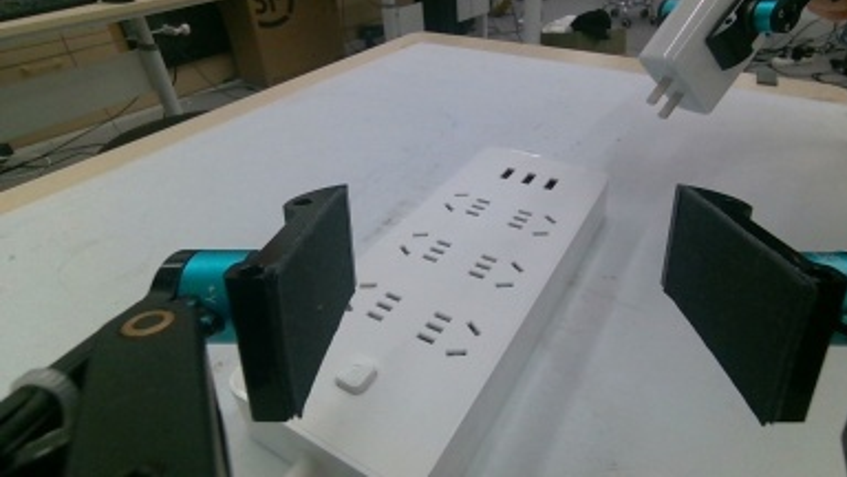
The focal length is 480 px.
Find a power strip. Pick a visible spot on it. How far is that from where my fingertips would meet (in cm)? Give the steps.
Where the fingertips would meet: pixel (508, 243), depth ≈ 11.4 cm
Power strip: pixel (466, 272), depth ≈ 22.0 cm
Forward = object depth - fingertip depth = 22.0 - 11.4 = 10.6 cm
Right of the fingertips ≈ -1.0 cm
Down from the fingertips ≈ 2.0 cm
Distance = sqrt(forward^2 + right^2 + down^2) = sqrt(10.6^2 + (-1.0)^2 + 2.0^2) = 10.8 cm
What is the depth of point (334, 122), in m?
0.442
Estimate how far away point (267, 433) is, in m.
0.174
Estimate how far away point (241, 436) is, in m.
0.189
